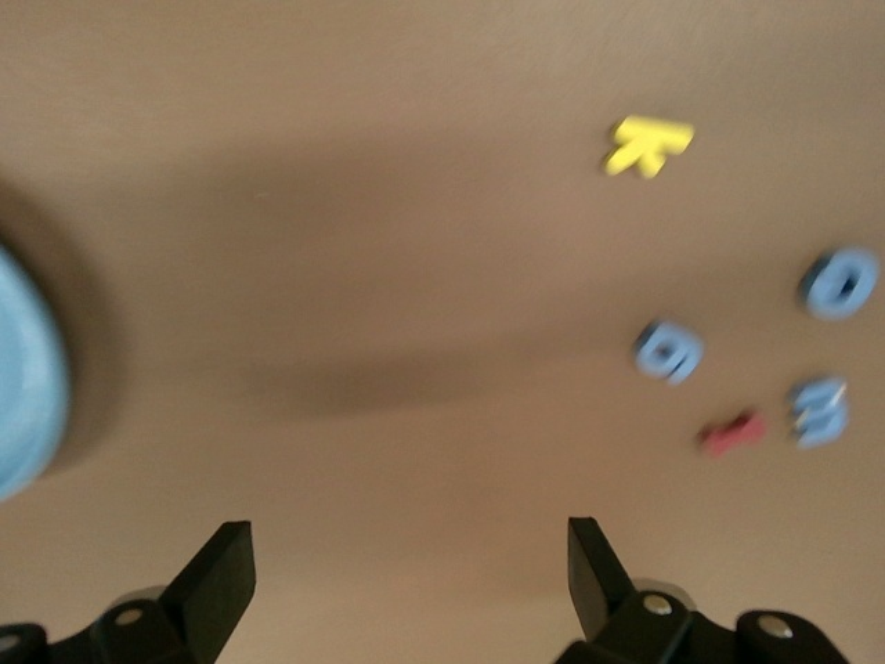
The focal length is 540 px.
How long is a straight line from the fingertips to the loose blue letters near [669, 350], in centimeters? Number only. 18.3
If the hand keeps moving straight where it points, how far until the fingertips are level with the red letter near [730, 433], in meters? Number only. 0.136
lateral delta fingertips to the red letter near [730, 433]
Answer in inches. right by 6.9
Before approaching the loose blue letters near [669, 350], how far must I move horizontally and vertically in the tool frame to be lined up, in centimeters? right by 13.1, up by 3.7
